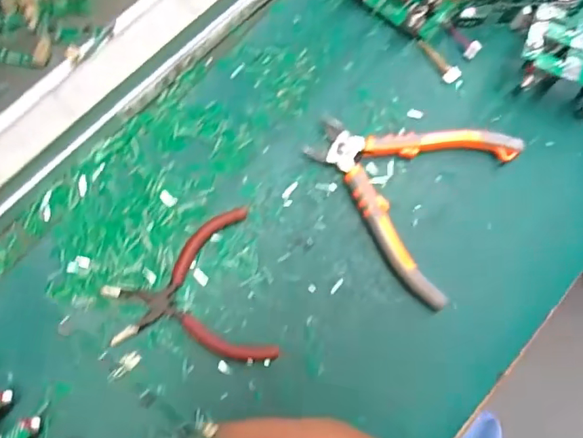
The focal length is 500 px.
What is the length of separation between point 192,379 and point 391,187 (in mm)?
200

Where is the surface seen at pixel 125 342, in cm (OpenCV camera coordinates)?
(-11.4, 8.4, 33.8)

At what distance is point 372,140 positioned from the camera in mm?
372

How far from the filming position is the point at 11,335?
33.9cm

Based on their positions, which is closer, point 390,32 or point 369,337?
point 369,337

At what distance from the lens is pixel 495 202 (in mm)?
380

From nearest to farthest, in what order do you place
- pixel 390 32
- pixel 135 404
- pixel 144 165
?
pixel 135 404
pixel 144 165
pixel 390 32

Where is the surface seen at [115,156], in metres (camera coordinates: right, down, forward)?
(-0.130, -0.046, 0.369)

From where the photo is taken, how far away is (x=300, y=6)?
15.99 inches

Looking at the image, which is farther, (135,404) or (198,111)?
(198,111)

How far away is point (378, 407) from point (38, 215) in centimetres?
27.4

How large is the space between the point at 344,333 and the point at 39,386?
0.693 feet

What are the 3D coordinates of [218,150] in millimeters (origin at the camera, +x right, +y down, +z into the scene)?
(-54, -51, 374)

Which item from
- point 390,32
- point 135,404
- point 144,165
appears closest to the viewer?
point 135,404

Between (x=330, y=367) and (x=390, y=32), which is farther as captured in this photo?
(x=390, y=32)

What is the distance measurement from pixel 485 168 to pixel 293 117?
149mm

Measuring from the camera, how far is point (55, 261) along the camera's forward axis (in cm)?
34.8

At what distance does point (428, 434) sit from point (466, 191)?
0.17 meters

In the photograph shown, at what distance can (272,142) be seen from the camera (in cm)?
37.8

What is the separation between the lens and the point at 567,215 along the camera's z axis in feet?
1.25

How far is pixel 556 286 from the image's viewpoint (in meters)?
0.37

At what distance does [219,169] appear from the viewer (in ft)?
1.22

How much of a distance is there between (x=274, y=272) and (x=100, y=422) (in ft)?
0.51
